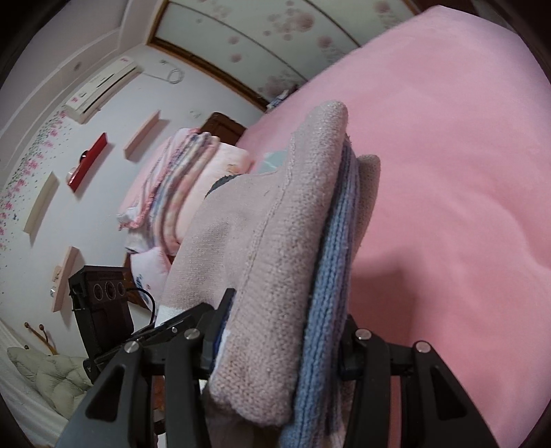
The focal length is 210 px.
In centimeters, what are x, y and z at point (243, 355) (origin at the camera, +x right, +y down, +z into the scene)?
(-1.2, 4.1, 6.5)

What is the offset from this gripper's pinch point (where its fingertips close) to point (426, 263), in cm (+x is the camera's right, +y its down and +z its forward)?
(19.3, -0.4, 9.4)

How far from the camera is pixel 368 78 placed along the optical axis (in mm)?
565

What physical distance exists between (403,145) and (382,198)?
0.13m

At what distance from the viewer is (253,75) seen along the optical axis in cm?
182.7

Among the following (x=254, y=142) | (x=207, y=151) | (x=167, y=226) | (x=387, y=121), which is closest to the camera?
(x=387, y=121)

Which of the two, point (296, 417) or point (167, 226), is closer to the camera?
point (296, 417)

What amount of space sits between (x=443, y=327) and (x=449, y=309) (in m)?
0.02

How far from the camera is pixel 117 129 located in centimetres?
121.8

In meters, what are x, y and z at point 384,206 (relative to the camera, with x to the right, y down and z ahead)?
(0.181, -0.053, 0.319)

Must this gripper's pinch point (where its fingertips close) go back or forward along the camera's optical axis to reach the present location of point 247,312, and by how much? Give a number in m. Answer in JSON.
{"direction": "back", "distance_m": 0.053}

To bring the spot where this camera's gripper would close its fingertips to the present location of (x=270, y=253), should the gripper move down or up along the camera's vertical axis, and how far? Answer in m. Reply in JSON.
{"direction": "up", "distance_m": 0.030}

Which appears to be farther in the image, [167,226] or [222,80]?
[222,80]

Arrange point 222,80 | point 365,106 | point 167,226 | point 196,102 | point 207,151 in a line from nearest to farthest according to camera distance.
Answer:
point 365,106 < point 167,226 < point 207,151 < point 196,102 < point 222,80

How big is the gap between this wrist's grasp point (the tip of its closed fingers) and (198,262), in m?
0.09

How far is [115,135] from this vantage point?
1.21 metres

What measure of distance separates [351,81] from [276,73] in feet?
5.10

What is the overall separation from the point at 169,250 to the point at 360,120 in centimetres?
91.8

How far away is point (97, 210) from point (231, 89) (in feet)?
6.35

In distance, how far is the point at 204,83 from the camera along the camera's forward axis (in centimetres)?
177.6

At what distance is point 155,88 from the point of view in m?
1.44

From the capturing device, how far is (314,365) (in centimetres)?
6.7

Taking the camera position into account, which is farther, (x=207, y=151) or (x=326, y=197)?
(x=207, y=151)

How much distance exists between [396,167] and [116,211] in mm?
1656

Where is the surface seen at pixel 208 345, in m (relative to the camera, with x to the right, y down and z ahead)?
(-0.026, 0.040, 0.069)

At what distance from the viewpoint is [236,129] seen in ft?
5.80

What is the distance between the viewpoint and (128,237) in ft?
3.21
